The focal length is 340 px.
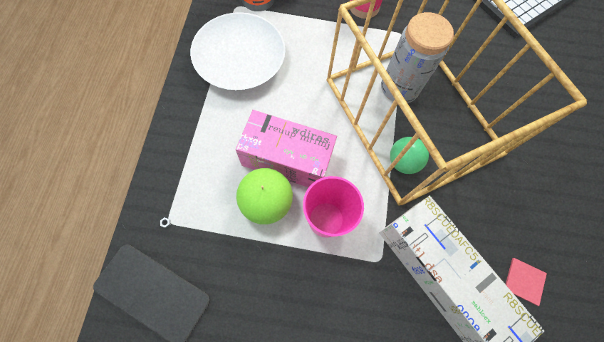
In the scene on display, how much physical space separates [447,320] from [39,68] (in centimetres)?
168.6

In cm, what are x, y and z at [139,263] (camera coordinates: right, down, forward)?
(-22.6, 12.8, 47.0)

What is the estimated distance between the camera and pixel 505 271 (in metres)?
0.491

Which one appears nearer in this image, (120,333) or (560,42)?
(120,333)

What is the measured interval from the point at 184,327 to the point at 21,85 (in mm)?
1433

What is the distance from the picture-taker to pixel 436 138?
559mm

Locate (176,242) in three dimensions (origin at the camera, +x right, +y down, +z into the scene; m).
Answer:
(-0.182, 0.104, 0.489)

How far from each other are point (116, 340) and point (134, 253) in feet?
0.369

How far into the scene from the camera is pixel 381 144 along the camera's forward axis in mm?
551

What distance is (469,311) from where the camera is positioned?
405 mm

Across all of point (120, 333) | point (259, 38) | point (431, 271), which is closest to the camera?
point (431, 271)

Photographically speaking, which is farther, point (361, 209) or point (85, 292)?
point (85, 292)

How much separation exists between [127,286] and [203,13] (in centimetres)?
48.6

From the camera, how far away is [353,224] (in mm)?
422

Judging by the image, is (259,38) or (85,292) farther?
(85,292)

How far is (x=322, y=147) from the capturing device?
1.554ft

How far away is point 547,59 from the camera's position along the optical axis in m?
0.417

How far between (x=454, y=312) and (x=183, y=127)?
0.475 metres

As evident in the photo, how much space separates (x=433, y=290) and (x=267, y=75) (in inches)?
16.27

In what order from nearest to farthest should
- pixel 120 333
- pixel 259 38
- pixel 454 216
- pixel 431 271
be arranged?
1. pixel 431 271
2. pixel 120 333
3. pixel 454 216
4. pixel 259 38

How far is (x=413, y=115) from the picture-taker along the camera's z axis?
38.3 centimetres

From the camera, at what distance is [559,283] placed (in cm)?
48.8

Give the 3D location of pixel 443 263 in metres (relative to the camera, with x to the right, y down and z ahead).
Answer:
(0.177, 0.116, 0.423)
